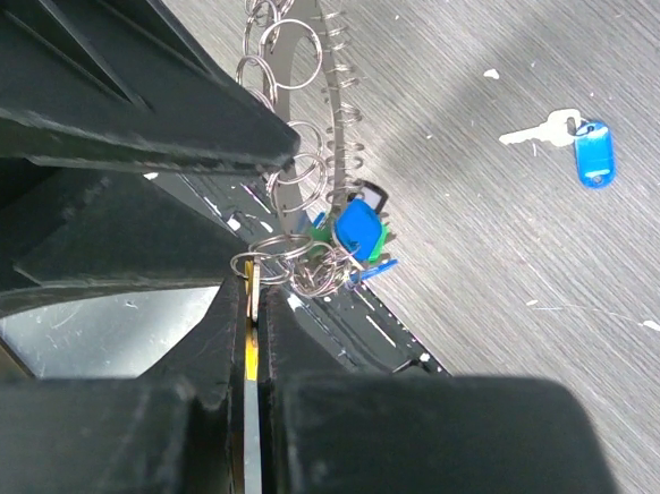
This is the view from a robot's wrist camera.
Operator: What's your best estimate of how long the blue tag at (593, 134) is?
Robot: ~50 millimeters
Operator: Could you estimate how far the blue tag at (593, 134) is from the camera?
Robot: ~345 millimeters
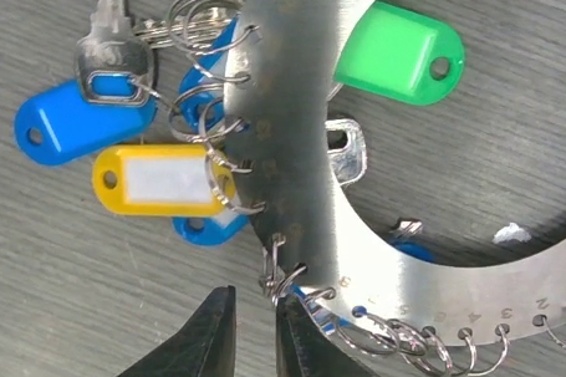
Operator: What's your best estimate of how long the green tag at (401, 62) is?
Robot: ~32 millimeters
Operator: Could you estimate how far the green tag at (401, 62) is from the camera?
Robot: ~141 millimeters
